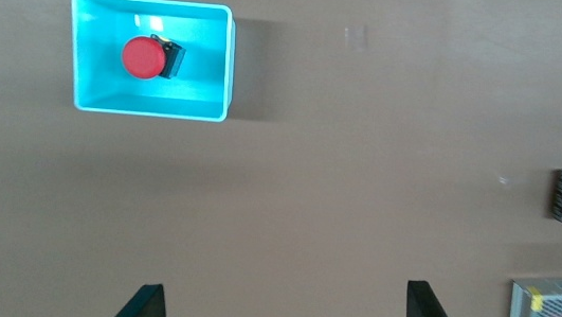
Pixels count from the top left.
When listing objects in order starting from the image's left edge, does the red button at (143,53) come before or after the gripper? before
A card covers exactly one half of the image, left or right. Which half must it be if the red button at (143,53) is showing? right
